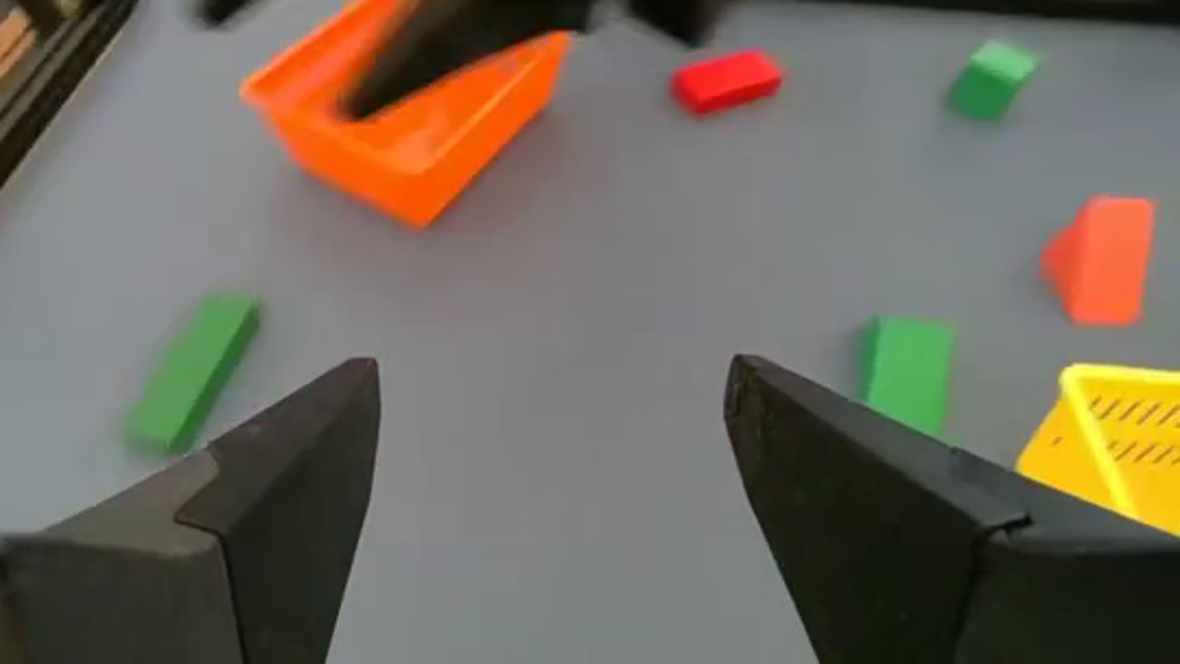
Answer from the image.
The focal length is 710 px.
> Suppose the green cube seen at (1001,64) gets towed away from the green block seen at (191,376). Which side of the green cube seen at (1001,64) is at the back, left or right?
left
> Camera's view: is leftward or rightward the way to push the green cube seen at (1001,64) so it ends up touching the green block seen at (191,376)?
leftward
